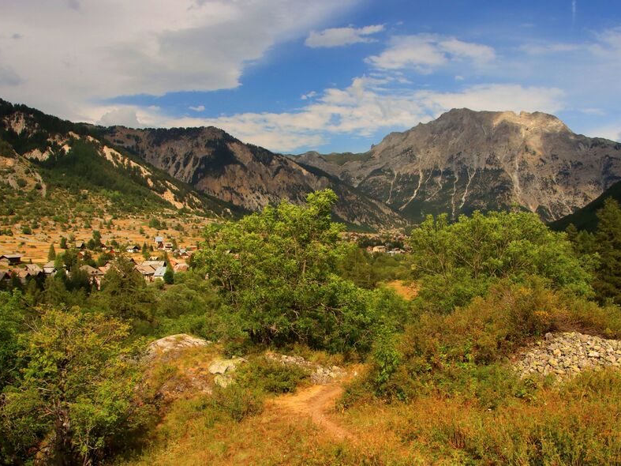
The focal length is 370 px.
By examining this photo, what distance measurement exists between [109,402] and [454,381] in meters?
11.0

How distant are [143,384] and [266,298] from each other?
6940 millimetres

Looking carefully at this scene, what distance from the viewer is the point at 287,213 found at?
848 inches

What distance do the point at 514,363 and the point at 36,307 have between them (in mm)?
18521

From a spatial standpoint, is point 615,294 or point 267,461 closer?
point 267,461

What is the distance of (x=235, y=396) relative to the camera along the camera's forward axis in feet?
52.2

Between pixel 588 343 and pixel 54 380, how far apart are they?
1840 cm

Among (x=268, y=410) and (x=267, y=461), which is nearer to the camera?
(x=267, y=461)

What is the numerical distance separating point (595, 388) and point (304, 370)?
12.7 metres

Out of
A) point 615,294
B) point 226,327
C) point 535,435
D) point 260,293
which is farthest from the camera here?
point 615,294

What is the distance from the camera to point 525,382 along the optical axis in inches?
434

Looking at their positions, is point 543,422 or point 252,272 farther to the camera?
point 252,272

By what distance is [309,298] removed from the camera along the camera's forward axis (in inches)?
821

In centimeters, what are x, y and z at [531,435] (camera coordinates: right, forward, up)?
(500, 786, -458)

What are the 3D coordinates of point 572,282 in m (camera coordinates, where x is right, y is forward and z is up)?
(21.28, 27.97, -4.04)

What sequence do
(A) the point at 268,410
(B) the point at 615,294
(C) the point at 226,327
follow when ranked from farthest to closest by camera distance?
(B) the point at 615,294 > (C) the point at 226,327 > (A) the point at 268,410

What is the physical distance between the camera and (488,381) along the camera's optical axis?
11.5m

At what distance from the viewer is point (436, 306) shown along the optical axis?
28.1 metres

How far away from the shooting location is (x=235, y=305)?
2355cm

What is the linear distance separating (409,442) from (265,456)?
4470 millimetres

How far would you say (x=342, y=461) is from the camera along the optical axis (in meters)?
9.30

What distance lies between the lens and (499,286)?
2029cm

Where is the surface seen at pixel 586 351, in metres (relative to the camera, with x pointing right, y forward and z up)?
(9.76, 12.12, -4.18)
